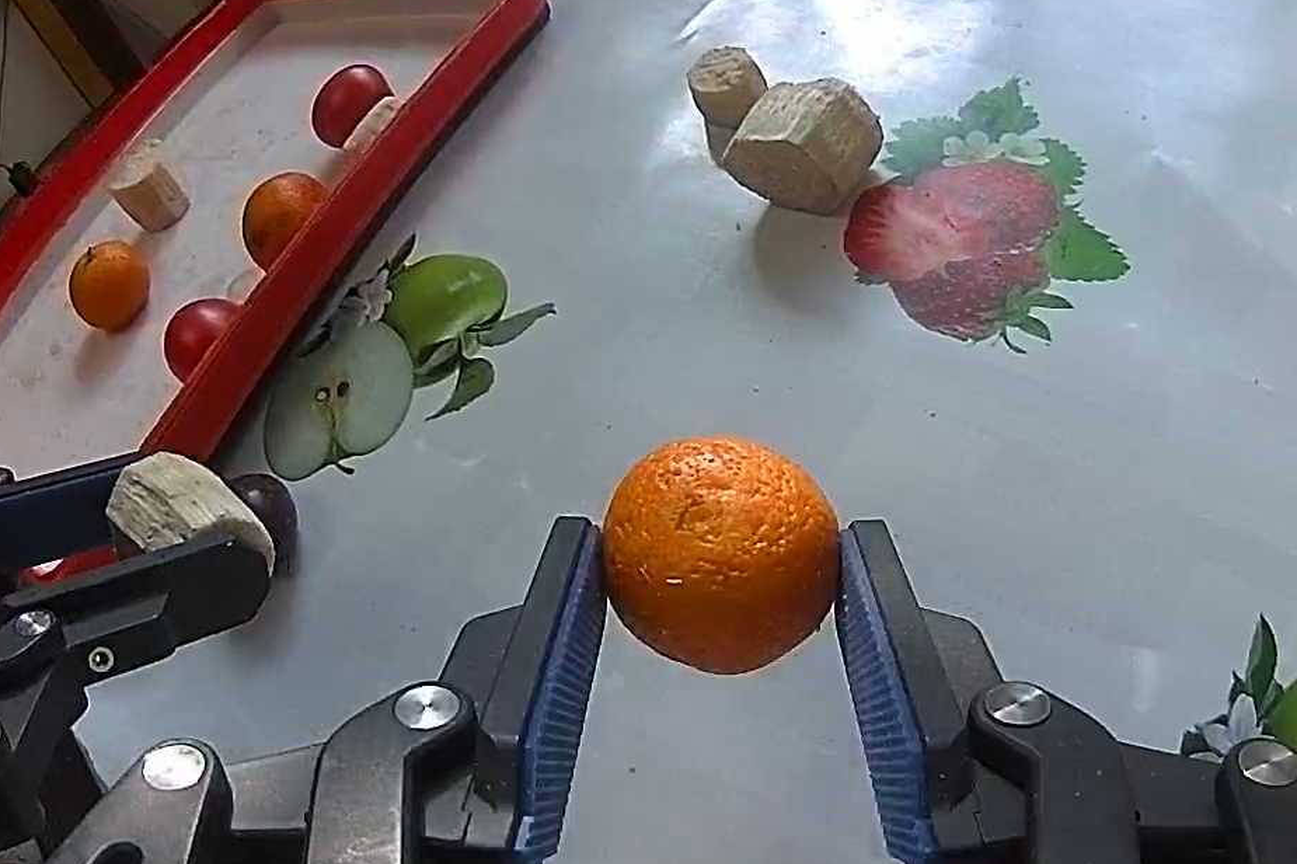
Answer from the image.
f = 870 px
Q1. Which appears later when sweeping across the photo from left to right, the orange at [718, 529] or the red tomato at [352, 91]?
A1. the orange

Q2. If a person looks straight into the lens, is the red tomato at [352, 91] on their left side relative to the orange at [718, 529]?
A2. no

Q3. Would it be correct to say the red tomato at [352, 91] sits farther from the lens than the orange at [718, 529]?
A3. yes

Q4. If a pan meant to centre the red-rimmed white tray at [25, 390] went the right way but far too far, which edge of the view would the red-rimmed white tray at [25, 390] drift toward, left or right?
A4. right

